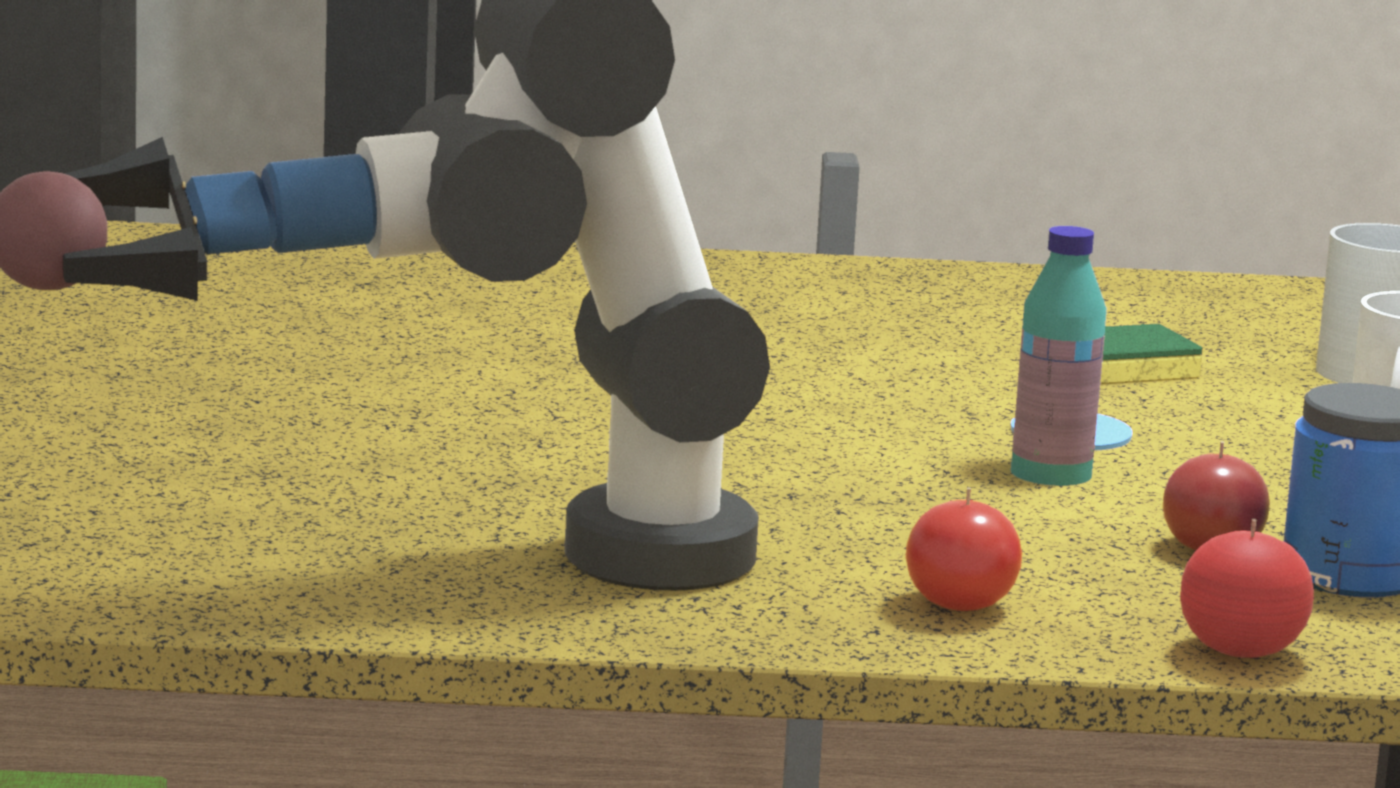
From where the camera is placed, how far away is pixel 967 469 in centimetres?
233.4

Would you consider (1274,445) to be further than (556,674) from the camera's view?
Yes

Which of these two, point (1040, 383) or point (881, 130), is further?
point (881, 130)

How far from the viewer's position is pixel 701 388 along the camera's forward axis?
2044 mm

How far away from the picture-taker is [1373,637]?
2.05m

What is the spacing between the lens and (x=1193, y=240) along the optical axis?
17.709ft

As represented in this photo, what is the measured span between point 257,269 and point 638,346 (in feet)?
2.62

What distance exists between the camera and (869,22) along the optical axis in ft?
17.02

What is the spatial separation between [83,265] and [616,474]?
367 mm

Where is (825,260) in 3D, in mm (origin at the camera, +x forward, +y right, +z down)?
(2874, 105, -112)

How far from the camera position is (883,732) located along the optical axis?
13.980ft

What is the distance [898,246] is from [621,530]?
327.1 cm

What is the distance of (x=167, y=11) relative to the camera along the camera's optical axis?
195.70 inches

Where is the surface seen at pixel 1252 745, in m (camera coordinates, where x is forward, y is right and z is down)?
(4.283, 0.689, 0.438)

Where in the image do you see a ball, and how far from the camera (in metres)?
[47,227], 1.891 metres

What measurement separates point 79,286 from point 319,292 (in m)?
0.19

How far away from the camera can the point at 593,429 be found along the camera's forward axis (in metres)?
2.38
